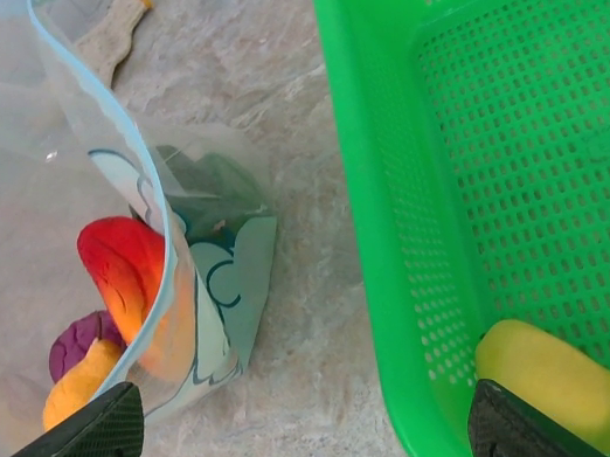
Laying a cloth over one half of the frame, left or right, which half leaves the part of the green basket at (497, 85) uncovered?
left

Quick one, camera's view: which side of the yellow fruit at (533, 364) is farther from the gripper, right or left?
right

To grab the yellow fruit at (533, 364), should the operator jog the gripper to the right or left, as seen in the camera image?
right

